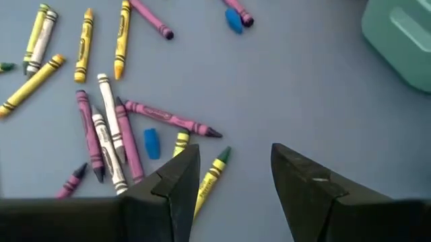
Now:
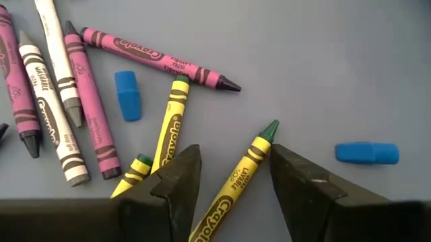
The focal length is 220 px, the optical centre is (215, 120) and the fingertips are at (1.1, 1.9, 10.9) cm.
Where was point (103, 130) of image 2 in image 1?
[137, 165]
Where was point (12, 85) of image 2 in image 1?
[89, 140]
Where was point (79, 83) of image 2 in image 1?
[123, 137]
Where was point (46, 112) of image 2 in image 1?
[106, 155]
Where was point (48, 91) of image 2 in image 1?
[107, 142]
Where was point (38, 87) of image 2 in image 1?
[102, 140]
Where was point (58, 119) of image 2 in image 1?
[112, 159]
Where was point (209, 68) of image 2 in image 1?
[201, 123]
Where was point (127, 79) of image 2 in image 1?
[151, 133]
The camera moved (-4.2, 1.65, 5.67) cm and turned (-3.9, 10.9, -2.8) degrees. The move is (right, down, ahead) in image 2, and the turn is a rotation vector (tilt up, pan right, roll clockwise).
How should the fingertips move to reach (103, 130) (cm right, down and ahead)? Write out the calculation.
Match in image 1: (137, 165)
Lens distortion: small
Corrected for the turn = (137, 165) rotated by (3.9, -10.9, 2.8) degrees = (85, 148)
Disparity in x = 85 - 103 = -18 px
Pixels from centre = 85 - 215 = -130 px
Depth = (focal length * move right - pixels from centre * move ahead) / disparity = (220 * (-4.2) - (-130) * 5.67) / (-18) = (-924 - (-737.1)) / (-18) = -186.9 / (-18) = 10.4 cm
Right of the camera = (x - centre x) * depth / focal length = (103 - 215) * 10.4 / 220 = -5.3 cm
Down from the camera = (y - centre y) * depth / focal length = (130 - 120) * 10.4 / 220 = 0.5 cm
Offset = (right, down, depth) - fingertips = (-5.3, 0.5, 10.4) - (1.1, 1.9, 10.9) = (-6.4, -1.4, -0.5) cm
Between the fingers? no
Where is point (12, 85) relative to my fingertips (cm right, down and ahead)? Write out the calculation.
Match in image 1: (89, 140)
Lens distortion: small
Corrected for the turn = (89, 140) rotated by (3.9, -10.9, 2.8) degrees = (26, 119)
Disparity in y = 119 - 85 = 34 px
Pixels from centre = 119 - 120 = -1 px
Depth = (focal length * move down - pixels from centre * move ahead) / disparity = (220 * 1.65 - (-1) * 5.67) / 34 = (363 - (-5.67)) / 34 = 368.67 / 34 = 10.8 cm
Right of the camera = (x - centre x) * depth / focal length = (12 - 215) * 10.8 / 220 = -10.0 cm
Down from the camera = (y - centre y) * depth / focal length = (85 - 120) * 10.8 / 220 = -1.7 cm
Offset = (right, down, depth) - fingertips = (-10.0, -1.7, 10.8) - (1.1, 1.9, 10.9) = (-11.1, -3.6, -0.1) cm
Between the fingers? no
